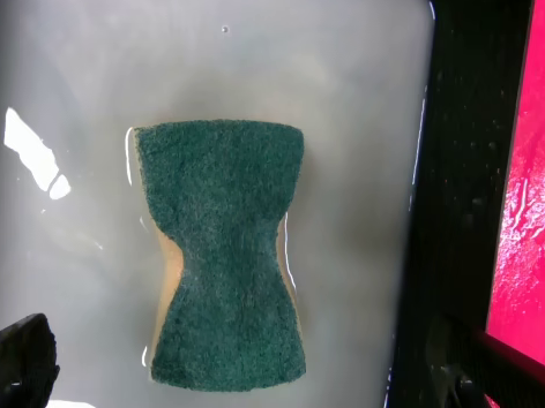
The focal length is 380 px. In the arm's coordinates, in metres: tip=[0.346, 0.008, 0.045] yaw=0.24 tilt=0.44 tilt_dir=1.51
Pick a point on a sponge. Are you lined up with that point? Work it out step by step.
Sponge: at (219, 164)
Where the gripper would land: (226, 301)
Offset right in the picture ~ -0.002 m
Offset up in the picture ~ 0.045 m
Picture right, in the arm's axes = (cos(yaw), sin(yaw)) = (cos(0.24), sin(0.24)) = (0.971, 0.238)
Picture up, in the arm's axes = (-sin(yaw), cos(yaw)) = (-0.238, 0.971)
Move = offset right * picture right + offset up * picture up = -0.002 * (0.971, 0.238) + 0.045 * (-0.238, 0.971) = (-0.013, 0.043) m
New position = tip + move = (0.346, 0.008) + (-0.013, 0.043) = (0.333, 0.051) m
Distance to move = sqrt((-0.013)**2 + 0.043**2) = 0.045 m
Lined up (within 0.02 m)? 0.045 >= 0.02, so no
